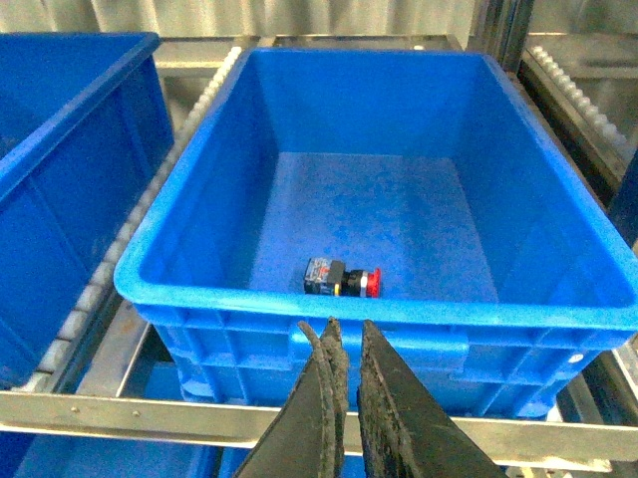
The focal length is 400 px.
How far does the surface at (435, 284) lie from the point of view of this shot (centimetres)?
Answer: 45.7
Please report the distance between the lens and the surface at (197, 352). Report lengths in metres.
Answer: 0.271
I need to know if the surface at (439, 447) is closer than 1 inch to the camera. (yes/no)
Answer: No
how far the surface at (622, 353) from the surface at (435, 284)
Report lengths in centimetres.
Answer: 18.2
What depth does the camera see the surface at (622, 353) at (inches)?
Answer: 14.2
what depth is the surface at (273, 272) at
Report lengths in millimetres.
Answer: 471
